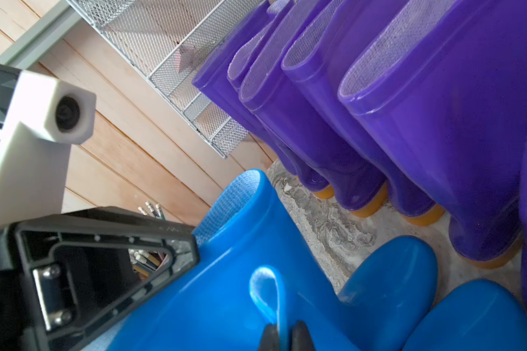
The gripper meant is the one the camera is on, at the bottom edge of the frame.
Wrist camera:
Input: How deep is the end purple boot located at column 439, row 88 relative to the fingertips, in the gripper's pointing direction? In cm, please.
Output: 10.1
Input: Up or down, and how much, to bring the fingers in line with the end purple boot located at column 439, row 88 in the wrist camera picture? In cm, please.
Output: 6.3 up
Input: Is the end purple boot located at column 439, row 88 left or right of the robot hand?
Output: right
